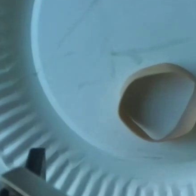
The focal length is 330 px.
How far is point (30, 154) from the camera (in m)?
0.14
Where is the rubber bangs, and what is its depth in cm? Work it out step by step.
Pixel: (194, 115)
Edges: (140, 137), (181, 67)
Size in pixels = sqrt((181 - 140)^2 + (137 - 67)^2) = 81 px
Real size: about 4.3 cm
Depth = focal length * real size / size in pixels = 330 * 4.3 / 81 = 17.5 cm
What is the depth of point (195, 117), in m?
0.18
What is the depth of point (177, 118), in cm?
18.3
